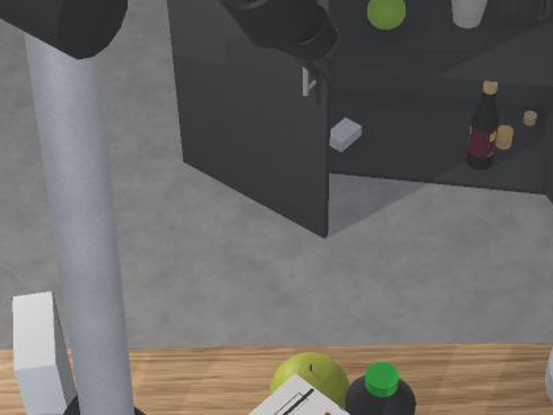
> Need depth of the box at (x=42, y=373) from the camera.
1: 60 centimeters
2: 195 centimeters
3: 350 centimeters
4: 108 centimeters
4
> Depth to the point at (x=389, y=253), please.
1: 933 centimeters
2: 609 centimeters
3: 259 centimeters
4: 397 centimeters
3
> Along the optical axis, what's the offset from the point at (x=389, y=376) to the point at (x=486, y=248)?
1: 70 centimeters
2: 150 centimeters
2
> How far away does the point at (x=141, y=278) sit from the point where this was shot?
1: 174 centimeters
2: 255 centimeters
3: 118 centimeters
4: 375 centimeters
2
> Give me the depth of the point at (x=161, y=398).
1: 65 centimeters
2: 124 centimeters
2
> Of the two, the point at (x=58, y=380) and the point at (x=402, y=52), which one is farther back?
1: the point at (x=58, y=380)
2: the point at (x=402, y=52)
2
